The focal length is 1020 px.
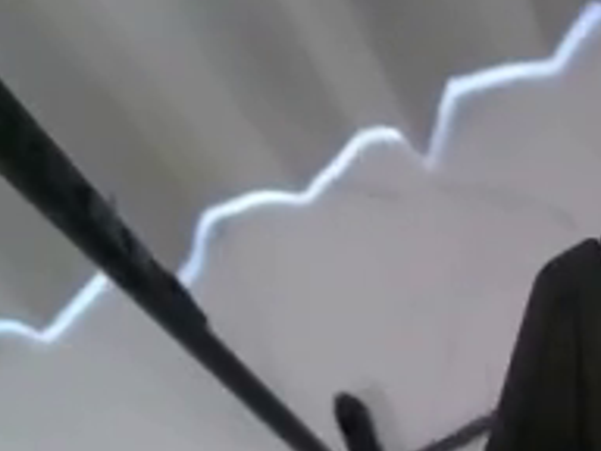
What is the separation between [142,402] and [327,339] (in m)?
0.259

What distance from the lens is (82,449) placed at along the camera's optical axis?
54.92 inches

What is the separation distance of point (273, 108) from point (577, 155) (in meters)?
0.414

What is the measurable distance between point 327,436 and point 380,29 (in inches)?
20.80

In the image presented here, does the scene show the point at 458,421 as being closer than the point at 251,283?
Yes

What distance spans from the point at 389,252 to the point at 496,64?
1.059ft

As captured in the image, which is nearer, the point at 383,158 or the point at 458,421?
the point at 458,421

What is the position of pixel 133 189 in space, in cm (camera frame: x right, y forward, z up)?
(-21.1, 144.0, 4.5)

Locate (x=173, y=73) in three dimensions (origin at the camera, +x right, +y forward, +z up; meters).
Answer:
(-0.149, 1.362, 0.188)

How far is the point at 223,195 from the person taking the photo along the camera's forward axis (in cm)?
152.0

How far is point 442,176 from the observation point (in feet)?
4.667

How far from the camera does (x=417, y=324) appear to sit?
129.7 centimetres

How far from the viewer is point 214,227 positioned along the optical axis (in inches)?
60.50

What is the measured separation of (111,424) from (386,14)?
0.644 metres

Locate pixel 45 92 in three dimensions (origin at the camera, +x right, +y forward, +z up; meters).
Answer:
(-0.290, 1.315, 0.154)

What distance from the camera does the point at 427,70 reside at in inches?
56.25

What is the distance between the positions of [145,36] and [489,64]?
47.4 centimetres

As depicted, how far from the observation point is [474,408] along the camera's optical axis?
119.3cm

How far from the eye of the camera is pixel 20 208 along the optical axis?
1421mm

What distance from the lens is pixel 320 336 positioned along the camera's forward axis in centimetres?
134.8
